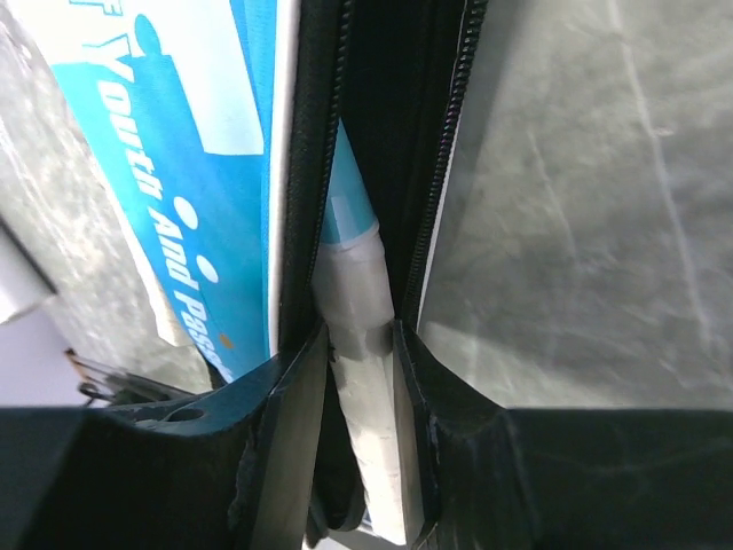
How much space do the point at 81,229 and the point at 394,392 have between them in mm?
317

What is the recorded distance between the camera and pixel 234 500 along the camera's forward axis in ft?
0.200

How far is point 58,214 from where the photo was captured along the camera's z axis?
358 millimetres

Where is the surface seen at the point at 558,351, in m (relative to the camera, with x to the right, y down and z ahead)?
(0.053, 0.023, 0.130)

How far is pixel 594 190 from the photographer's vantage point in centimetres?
10.0

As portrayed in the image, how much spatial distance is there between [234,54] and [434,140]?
0.179 ft

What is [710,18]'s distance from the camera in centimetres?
7.4

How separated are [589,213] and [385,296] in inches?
2.36

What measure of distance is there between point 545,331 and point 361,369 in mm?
58

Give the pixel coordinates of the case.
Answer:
(212, 172)

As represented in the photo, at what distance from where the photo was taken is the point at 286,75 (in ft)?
0.301

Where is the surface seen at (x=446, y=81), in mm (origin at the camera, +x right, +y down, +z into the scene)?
(17, -45, 106)

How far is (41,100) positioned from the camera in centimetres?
26.0

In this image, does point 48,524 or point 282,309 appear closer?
point 48,524

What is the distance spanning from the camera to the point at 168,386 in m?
0.436

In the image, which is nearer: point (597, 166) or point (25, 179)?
point (597, 166)

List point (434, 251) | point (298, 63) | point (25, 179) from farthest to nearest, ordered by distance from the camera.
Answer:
1. point (25, 179)
2. point (434, 251)
3. point (298, 63)

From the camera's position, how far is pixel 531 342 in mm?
134
